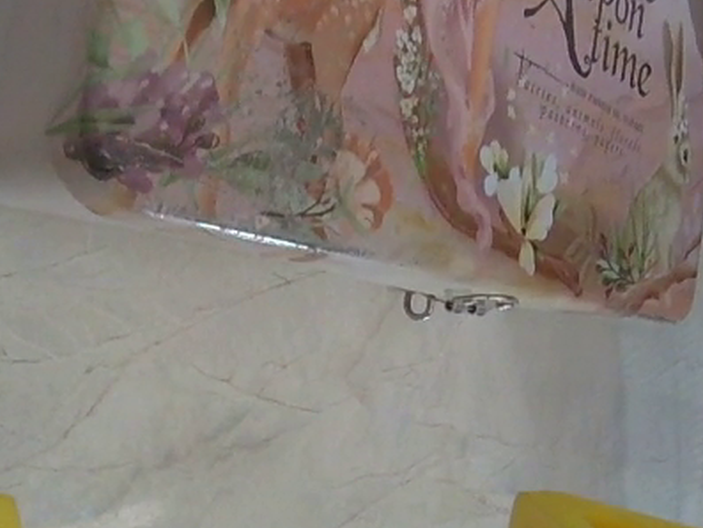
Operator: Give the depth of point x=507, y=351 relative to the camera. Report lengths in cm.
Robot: 34.6 centimeters
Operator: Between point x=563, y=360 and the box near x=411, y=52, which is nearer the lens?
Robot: the box near x=411, y=52
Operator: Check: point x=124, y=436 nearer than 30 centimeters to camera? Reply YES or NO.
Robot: YES
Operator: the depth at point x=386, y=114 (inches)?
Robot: 5.5 inches
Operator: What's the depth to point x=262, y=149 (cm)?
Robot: 11.7 centimeters
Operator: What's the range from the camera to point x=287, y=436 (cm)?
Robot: 24.4 centimeters
